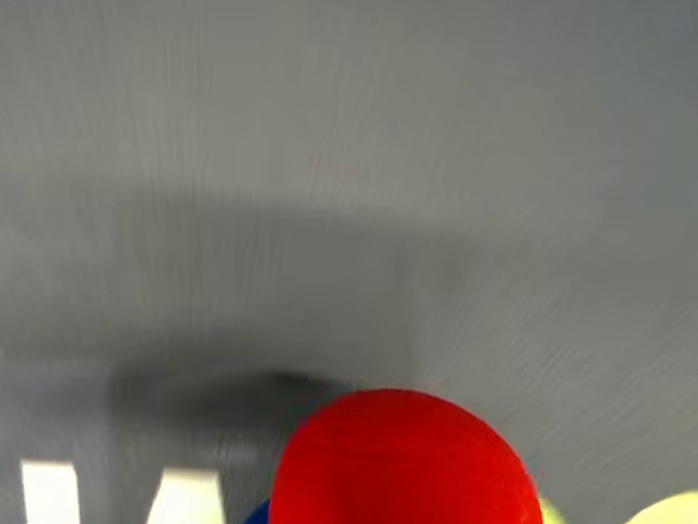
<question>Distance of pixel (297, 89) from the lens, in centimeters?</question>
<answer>11.2 cm</answer>
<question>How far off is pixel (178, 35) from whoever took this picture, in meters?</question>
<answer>0.109 m</answer>
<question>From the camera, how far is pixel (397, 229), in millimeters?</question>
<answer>110 mm</answer>
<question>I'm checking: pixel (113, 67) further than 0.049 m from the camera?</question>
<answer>yes</answer>
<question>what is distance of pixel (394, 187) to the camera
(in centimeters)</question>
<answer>11.2 cm</answer>
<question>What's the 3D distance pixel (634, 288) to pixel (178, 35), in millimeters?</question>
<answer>111 mm</answer>
